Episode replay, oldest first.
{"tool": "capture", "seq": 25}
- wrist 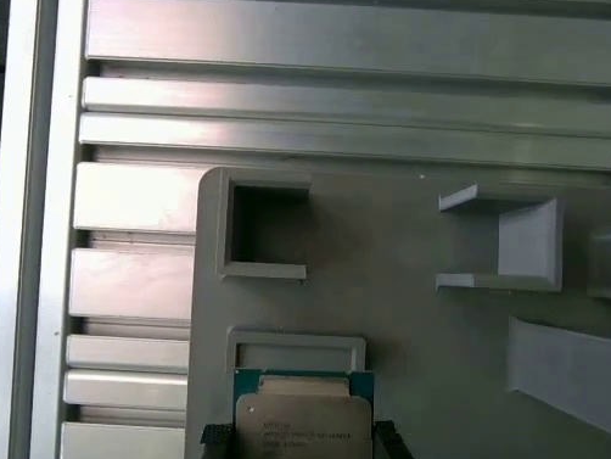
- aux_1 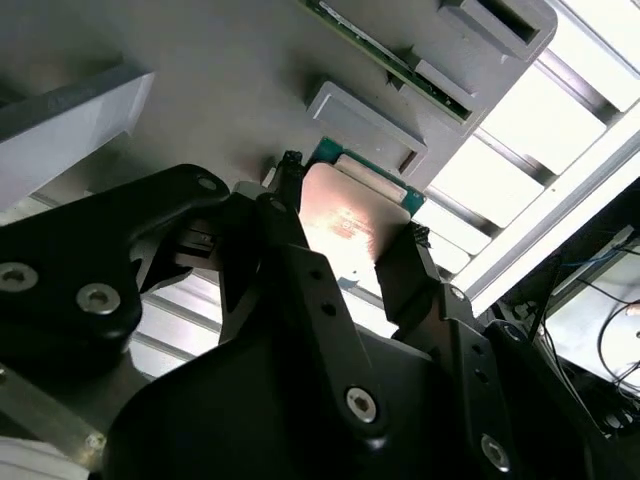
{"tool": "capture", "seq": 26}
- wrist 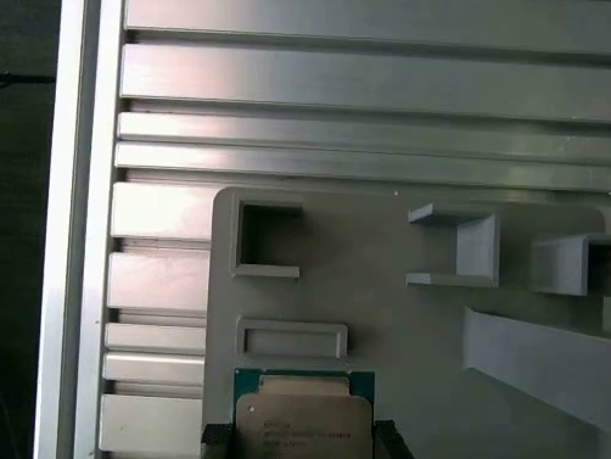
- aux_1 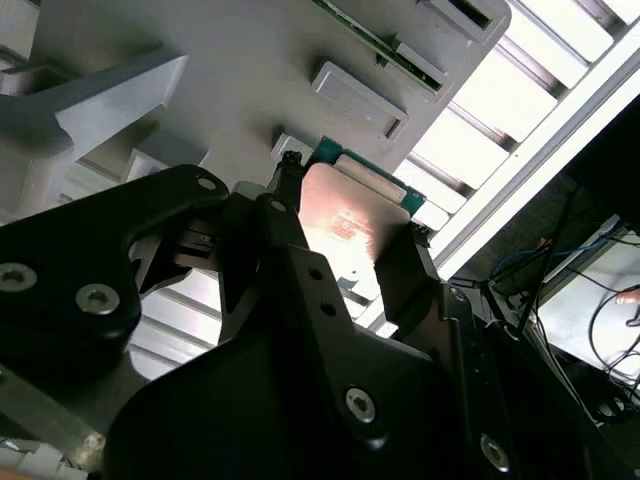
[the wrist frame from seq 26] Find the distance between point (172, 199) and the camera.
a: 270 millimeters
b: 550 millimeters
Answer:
a
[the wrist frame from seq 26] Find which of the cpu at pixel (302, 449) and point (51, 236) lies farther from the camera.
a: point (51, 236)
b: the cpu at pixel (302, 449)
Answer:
a
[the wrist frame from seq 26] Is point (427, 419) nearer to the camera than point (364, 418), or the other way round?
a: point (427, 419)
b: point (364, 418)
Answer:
b
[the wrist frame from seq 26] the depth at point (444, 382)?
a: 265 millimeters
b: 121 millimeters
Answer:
a
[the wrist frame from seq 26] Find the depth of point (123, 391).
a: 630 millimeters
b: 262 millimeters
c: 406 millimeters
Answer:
b
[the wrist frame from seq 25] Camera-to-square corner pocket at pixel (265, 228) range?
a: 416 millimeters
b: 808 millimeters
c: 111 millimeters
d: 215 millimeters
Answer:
d
